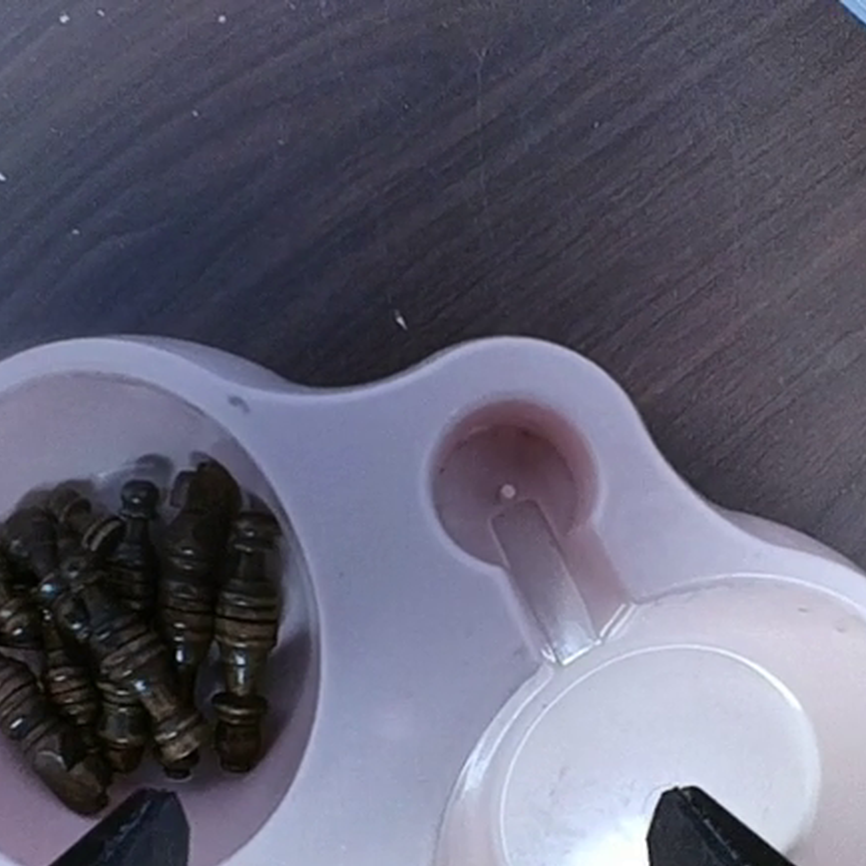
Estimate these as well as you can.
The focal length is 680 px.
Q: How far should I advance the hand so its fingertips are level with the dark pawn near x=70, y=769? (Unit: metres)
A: Approximately 0.044 metres.
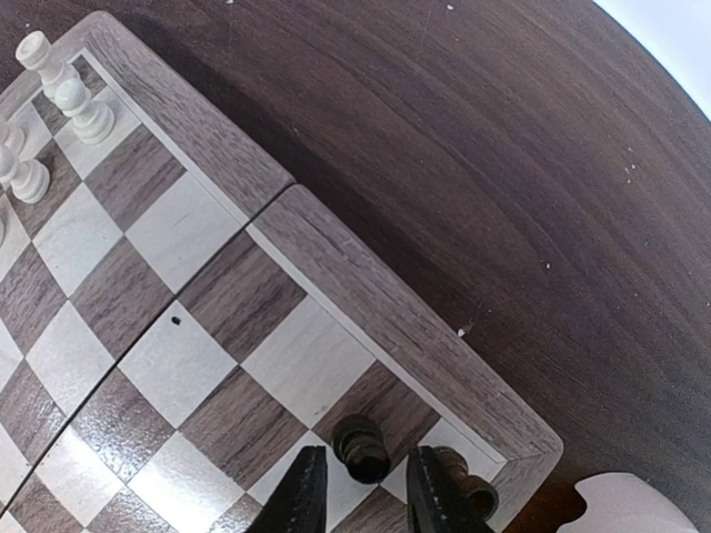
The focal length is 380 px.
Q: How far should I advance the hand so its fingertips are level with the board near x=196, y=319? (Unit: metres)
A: Approximately 0.029 metres.
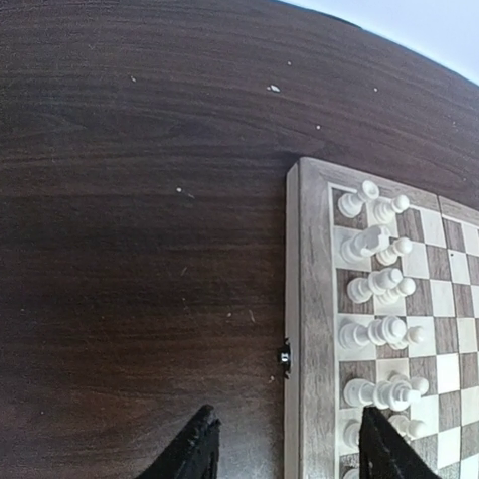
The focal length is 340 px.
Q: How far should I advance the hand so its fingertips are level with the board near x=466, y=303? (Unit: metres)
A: Approximately 0.163 metres.
